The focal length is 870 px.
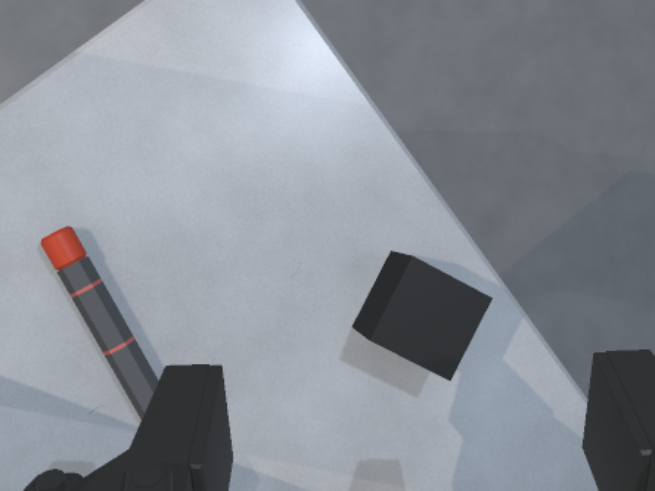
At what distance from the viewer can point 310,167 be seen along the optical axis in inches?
11.47

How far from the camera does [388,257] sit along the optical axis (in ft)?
0.97

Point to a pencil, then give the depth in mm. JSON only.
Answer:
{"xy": [102, 317], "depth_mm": 273}

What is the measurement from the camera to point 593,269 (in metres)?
1.16

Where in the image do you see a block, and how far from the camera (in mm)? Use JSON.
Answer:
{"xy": [421, 314], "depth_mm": 269}

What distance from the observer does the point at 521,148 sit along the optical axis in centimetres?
113.9

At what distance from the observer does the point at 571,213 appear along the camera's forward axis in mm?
1155

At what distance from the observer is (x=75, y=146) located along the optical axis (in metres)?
0.28
